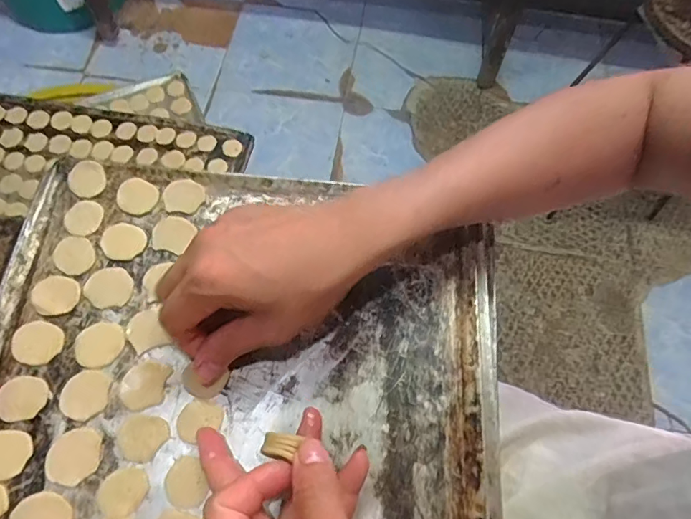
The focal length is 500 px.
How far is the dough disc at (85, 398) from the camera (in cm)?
32.5
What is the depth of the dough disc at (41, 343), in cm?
33.7
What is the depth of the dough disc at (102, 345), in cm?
33.9
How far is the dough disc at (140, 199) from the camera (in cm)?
38.5
